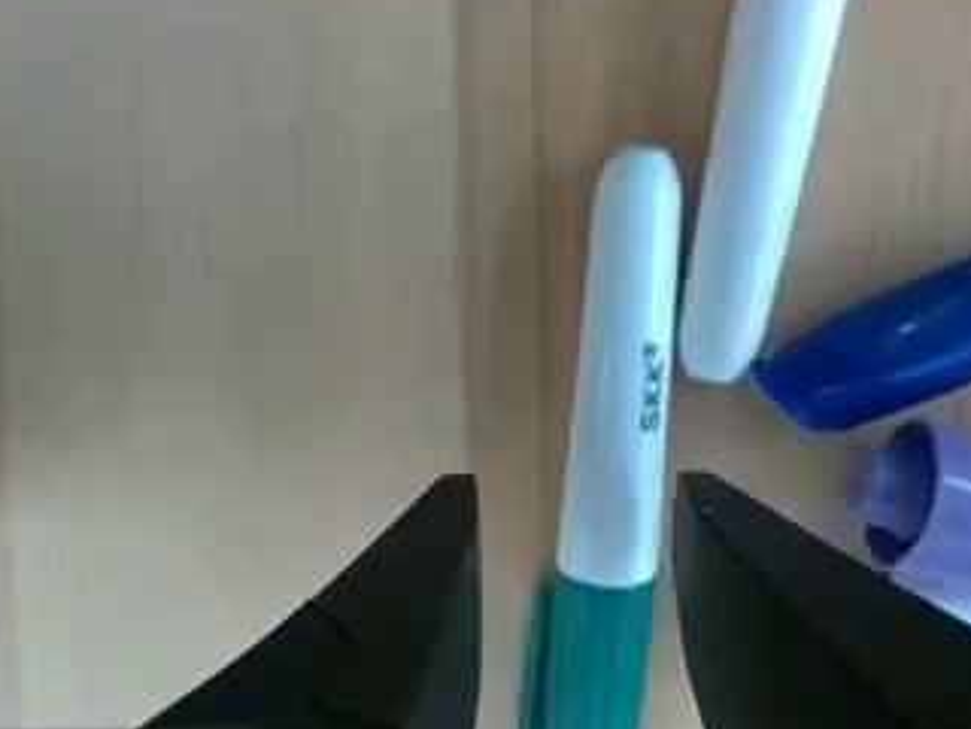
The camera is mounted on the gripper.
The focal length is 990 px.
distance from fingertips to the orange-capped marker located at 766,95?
about 51 millimetres
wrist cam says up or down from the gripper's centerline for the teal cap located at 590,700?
down
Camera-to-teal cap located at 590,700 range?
about 118 millimetres
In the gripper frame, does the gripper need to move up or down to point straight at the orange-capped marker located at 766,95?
up
